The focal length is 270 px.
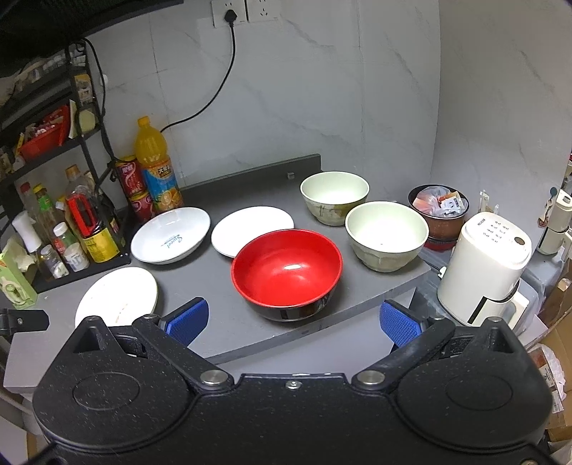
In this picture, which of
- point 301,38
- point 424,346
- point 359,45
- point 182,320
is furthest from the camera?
point 359,45

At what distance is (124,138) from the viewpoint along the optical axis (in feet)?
1.80

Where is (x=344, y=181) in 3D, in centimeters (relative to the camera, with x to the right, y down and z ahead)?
(11.8, -13.1, 60.5)

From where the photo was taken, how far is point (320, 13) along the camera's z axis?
0.53 metres

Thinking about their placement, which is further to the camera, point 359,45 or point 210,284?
point 359,45

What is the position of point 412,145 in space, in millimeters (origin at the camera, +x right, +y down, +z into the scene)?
(452, -352, 897)

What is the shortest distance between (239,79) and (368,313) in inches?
24.19

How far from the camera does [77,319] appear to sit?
36.0cm

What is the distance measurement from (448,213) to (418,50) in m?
0.57

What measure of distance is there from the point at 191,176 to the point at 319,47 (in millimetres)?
505

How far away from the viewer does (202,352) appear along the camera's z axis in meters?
0.35

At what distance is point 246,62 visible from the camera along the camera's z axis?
1.830ft

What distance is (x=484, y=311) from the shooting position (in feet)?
1.64

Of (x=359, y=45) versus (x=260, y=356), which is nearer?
(x=260, y=356)

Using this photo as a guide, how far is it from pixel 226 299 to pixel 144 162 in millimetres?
381

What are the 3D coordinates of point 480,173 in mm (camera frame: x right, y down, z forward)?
(669, -229, 760)

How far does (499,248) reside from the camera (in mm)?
457

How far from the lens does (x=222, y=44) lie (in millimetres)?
509

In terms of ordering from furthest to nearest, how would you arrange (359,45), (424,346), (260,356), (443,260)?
(443,260) → (359,45) → (260,356) → (424,346)

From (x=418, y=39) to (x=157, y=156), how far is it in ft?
2.94

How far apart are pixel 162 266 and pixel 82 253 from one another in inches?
9.36

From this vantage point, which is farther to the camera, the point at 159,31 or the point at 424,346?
the point at 159,31

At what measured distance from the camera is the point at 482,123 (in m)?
0.67
